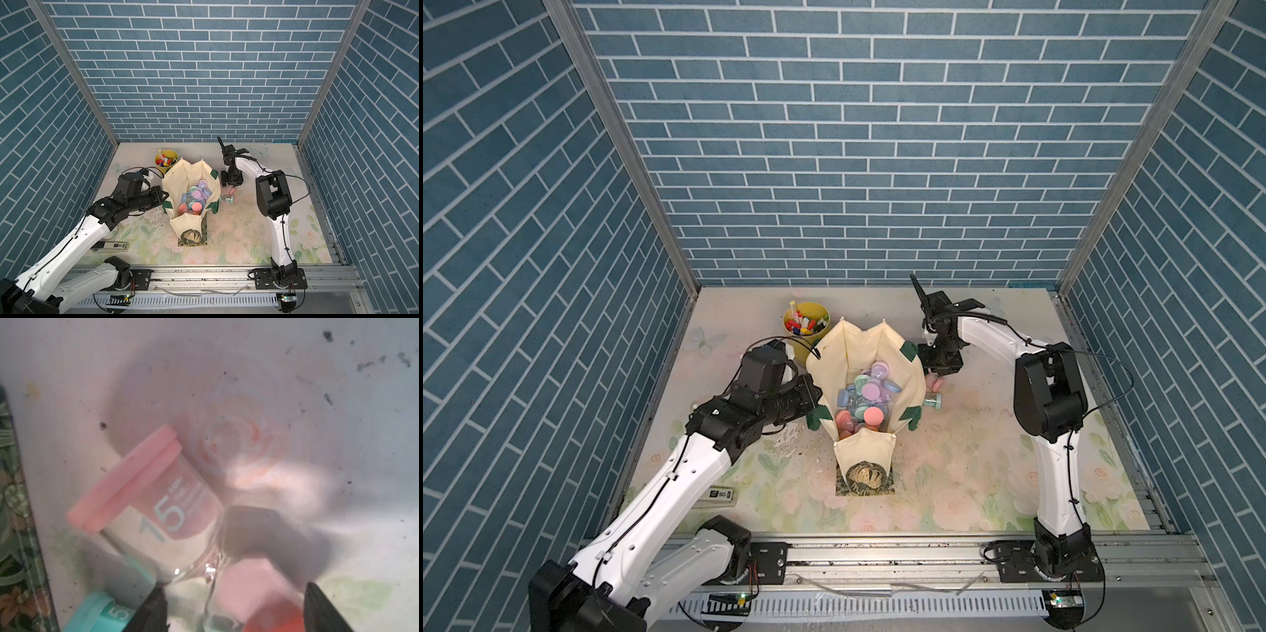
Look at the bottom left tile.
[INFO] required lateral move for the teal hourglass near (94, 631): left
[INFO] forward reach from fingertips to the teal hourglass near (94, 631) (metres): 0.011
